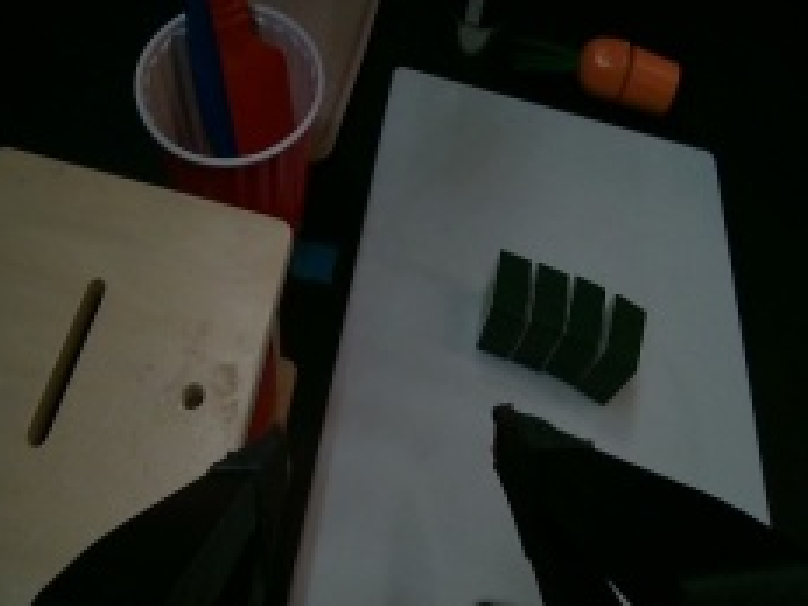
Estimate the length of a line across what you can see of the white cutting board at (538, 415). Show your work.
Physical span ≈ 25.9 cm
Edges: (337, 375), (756, 459)
Apparent span = √((756 - 337)² + (459 - 375)²) = 427 px
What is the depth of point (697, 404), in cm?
34.3
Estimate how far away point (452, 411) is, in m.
0.326
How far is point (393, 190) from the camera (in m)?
0.385
